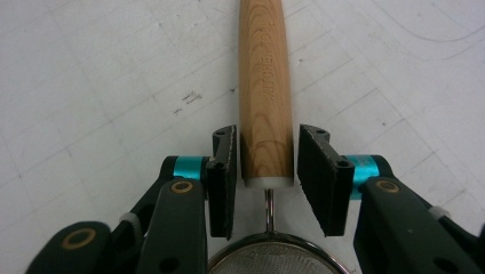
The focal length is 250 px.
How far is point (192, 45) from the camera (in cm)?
13.0
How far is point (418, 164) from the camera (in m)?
0.111
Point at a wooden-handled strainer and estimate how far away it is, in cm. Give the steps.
Position in the image: (265, 97)
Endpoints: (239, 95), (289, 93)
Apparent size = sqrt((289 - 239)^2 + (95 - 93)^2) = 50 px
True size ≈ 1.9 cm
Depth = focal length * true size / apparent size = 250 * 1.9 / 50 = 9.5 cm
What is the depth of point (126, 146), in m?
0.118
